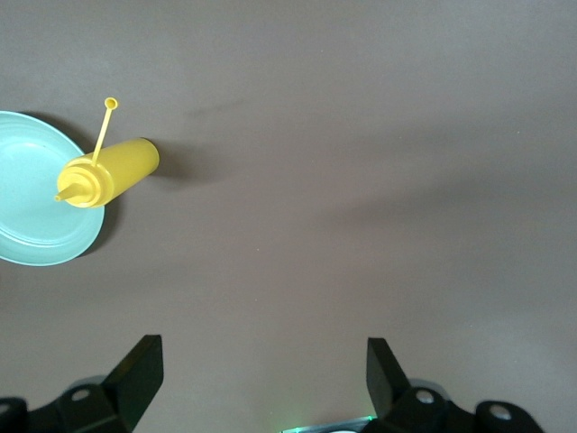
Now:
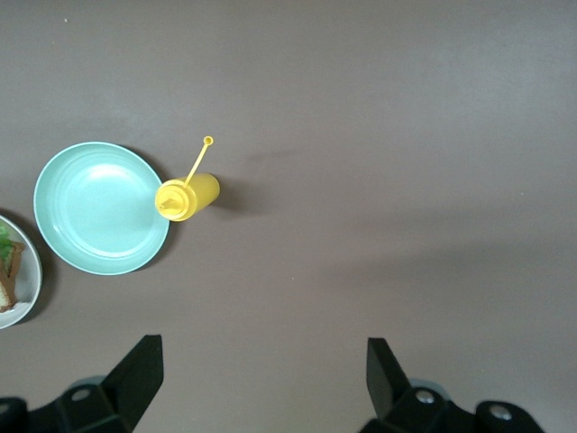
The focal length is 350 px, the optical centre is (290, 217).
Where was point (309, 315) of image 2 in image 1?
[281, 286]
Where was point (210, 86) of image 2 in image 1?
[125, 24]
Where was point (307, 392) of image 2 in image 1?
[288, 363]
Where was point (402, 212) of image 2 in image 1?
[378, 164]
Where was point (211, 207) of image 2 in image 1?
[152, 177]
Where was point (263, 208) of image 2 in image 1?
[214, 174]
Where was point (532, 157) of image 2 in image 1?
[532, 85]
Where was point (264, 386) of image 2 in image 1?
[242, 361]
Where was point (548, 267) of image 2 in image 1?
[546, 213]
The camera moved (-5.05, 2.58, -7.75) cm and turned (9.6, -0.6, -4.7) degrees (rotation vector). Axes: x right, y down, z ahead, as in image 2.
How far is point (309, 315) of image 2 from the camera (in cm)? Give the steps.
Match in image 1: (281, 286)
Lens distortion: small
Corrected for the turn = (281, 286) rotated by (-9.6, 0.6, 4.7) degrees = (276, 349)
Parallax in y = 349 - 315 = 34 px
Pixels from centre = 349 - 217 = 132 px
Depth = (focal length × move down - pixels from centre × move ahead) / parallax = (350 × 2.58 - 132 × (-7.75)) / 34 = (903 - (-1023)) / 34 = 1926 / 34 = 56.6 cm
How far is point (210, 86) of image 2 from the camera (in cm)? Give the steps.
Match in image 1: (125, 24)
Lens distortion: small
Corrected for the turn = (125, 24) rotated by (-9.6, 0.6, 4.7) degrees = (154, 84)
Parallax in x = 154 - 210 = -56 px
Pixels from centre = 154 - 290 = -136 px
Depth = (focal length × move right - pixels from centre × move ahead) / parallax = (350 × (-5.05) - (-136) × (-7.75)) / (-56) = (-1767.5 - 1054) / (-56) = -2821.5 / (-56) = 50.4 cm
